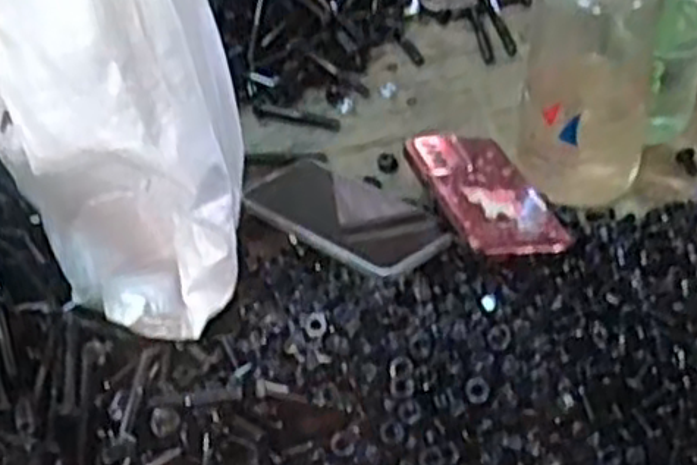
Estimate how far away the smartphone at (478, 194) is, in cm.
70.2
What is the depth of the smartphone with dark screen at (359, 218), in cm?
70.9
